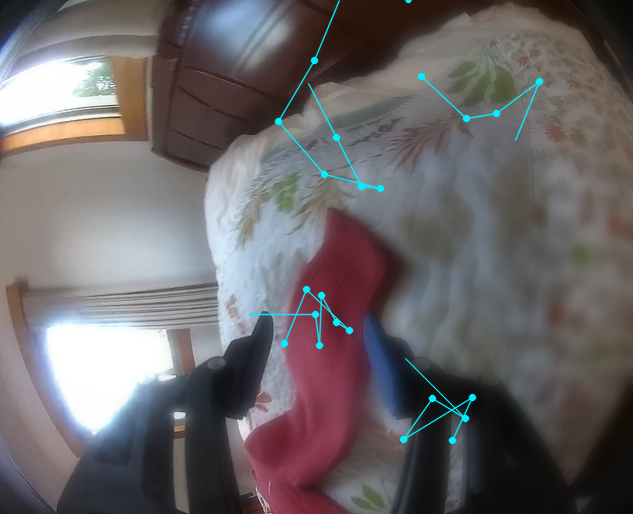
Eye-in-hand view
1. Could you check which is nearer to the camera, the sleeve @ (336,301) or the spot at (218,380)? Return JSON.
{"result": "spot at (218,380)"}
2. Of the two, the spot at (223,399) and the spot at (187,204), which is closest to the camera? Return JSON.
{"result": "spot at (223,399)"}
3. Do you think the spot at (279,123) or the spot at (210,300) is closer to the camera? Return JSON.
{"result": "spot at (279,123)"}
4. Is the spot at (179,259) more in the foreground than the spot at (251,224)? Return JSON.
{"result": false}
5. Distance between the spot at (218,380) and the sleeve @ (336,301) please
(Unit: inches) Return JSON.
{"result_in": 5.4}
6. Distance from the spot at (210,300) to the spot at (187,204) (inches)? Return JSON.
{"result_in": 30.8}
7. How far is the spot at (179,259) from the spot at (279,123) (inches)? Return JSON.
{"result_in": 57.8}
